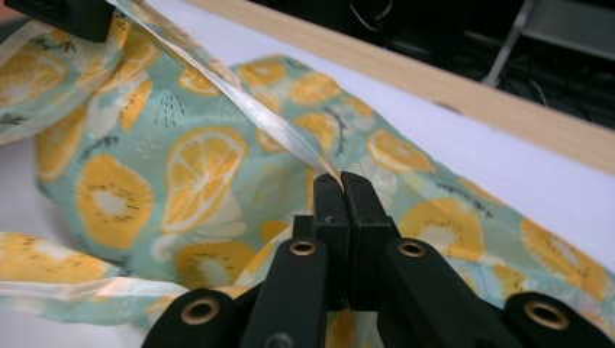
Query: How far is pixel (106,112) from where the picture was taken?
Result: Looks like 0.18 m.
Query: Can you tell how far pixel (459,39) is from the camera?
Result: Maybe 1.36 m.
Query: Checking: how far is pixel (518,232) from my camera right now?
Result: Pixel (518,232) sits about 0.18 m away.
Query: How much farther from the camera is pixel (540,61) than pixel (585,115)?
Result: The gap is 0.25 m.
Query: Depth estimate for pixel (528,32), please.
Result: Looks like 1.36 m.
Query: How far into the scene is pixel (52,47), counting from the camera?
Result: 0.18 m.
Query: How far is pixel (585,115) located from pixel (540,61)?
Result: About 0.41 m.
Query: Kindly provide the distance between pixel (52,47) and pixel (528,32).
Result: The distance is about 1.70 m.
